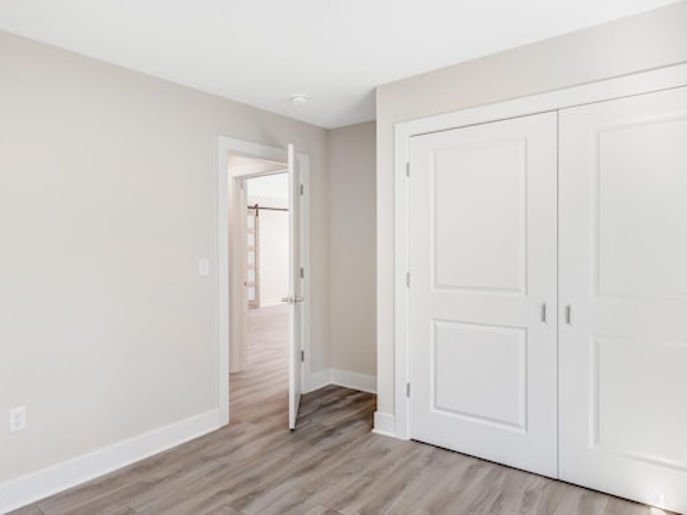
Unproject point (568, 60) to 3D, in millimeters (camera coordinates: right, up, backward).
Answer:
(1185, 1036, -2443)

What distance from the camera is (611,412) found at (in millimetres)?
2353

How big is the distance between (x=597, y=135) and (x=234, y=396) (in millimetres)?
3336

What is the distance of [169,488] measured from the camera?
2457 mm

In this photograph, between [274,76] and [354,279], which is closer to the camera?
[274,76]

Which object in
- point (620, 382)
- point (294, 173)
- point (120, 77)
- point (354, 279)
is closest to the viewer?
point (620, 382)

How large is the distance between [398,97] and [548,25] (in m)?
1.00

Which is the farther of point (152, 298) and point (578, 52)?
point (152, 298)

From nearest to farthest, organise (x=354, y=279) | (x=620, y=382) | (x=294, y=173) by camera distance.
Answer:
(x=620, y=382)
(x=294, y=173)
(x=354, y=279)

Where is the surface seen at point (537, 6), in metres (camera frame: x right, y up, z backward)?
(0.89, 1.16, -2.14)

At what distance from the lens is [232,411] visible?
3626mm

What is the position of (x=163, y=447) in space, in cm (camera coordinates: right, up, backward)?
(-116, -122, -294)

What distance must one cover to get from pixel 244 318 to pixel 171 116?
235 cm

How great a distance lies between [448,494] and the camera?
2410 mm

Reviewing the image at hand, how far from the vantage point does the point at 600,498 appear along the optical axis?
2336 millimetres

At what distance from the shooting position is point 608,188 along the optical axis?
234 centimetres

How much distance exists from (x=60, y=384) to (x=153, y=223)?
1060 millimetres

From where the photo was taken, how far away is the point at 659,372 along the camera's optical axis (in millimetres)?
2231

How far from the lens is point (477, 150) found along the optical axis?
2758 millimetres

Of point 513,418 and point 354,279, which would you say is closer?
point 513,418

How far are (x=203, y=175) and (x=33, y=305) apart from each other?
4.42ft

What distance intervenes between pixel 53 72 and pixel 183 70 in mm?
710

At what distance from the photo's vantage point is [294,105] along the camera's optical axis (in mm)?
3503
